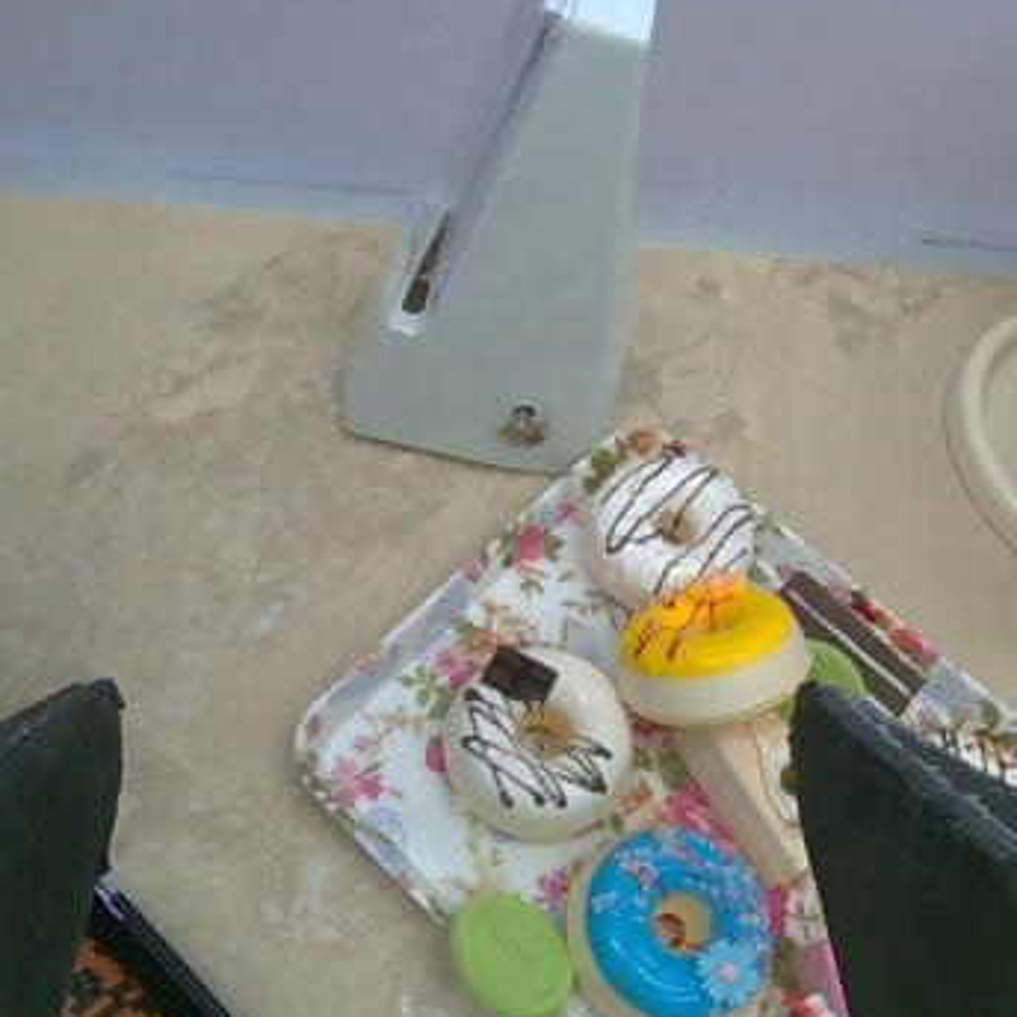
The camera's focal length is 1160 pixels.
Hey, how wide's the yellow donut at (716,651)? Answer in cm. Answer: ~6.4 cm.
How much distance lies between the yellow donut at (716,651) and the blue donut at (651,882), point to point? Answer in cm. Answer: ~7.9 cm.
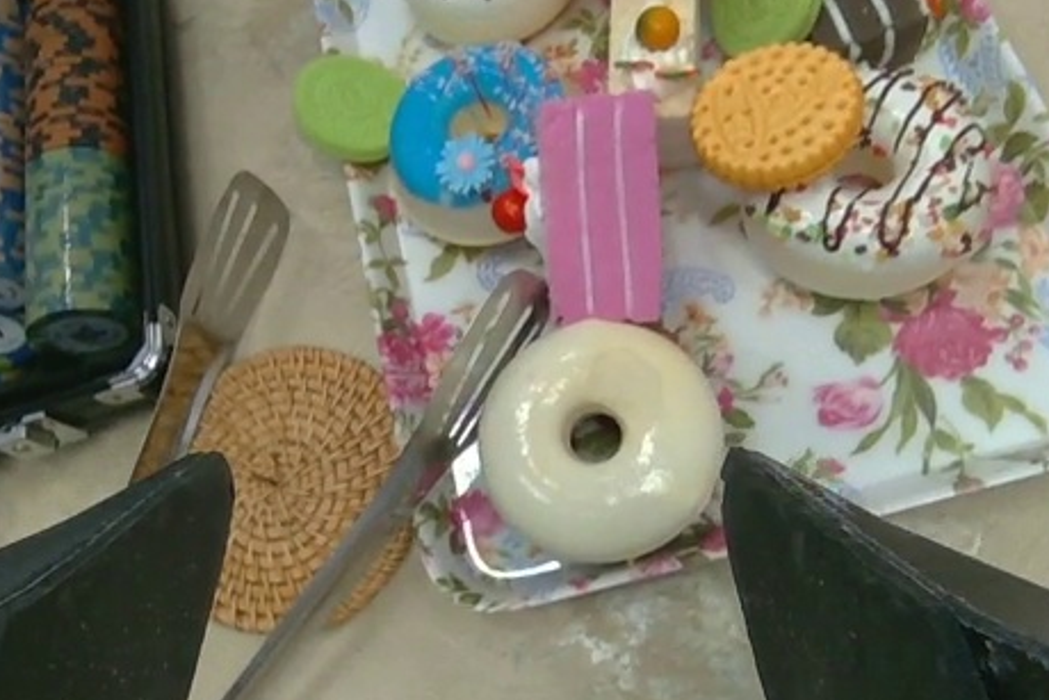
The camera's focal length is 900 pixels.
Hey, how wide's the orange biscuit at (776,117)? Answer in cm. Answer: ~4.6 cm.
How much distance lies between the orange biscuit at (776,117) and the pink cake at (594,140), point to point? Answer in cm. Answer: ~5.1 cm.
